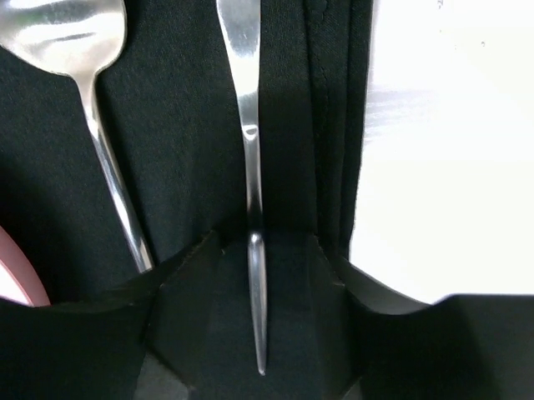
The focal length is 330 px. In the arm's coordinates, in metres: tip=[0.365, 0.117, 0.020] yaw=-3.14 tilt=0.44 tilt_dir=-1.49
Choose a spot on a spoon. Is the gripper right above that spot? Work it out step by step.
Spoon: pixel (71, 37)
Going straight down, the gripper lands at: (261, 239)
Gap right in the picture ≈ -0.059 m
Gap up in the picture ≈ 0.082 m
Picture right, in the arm's axes = (cos(yaw), sin(yaw)) = (cos(-3.14), sin(-3.14)) = (-1.000, -0.002)
Picture up, in the arm's axes = (-sin(yaw), cos(yaw)) = (0.002, -1.000)
Move = gap right * picture right + gap up * picture up = -0.059 * (-1.000, -0.002) + 0.082 * (0.002, -1.000) = (0.059, -0.082) m
Goal = tip + move = (0.365, 0.117) + (0.059, -0.082) = (0.424, 0.035) m
Distance to move = sqrt(0.059^2 + (-0.082)^2) = 0.101 m
Lined up (within 0.02 m)? 0.101 >= 0.02, so no
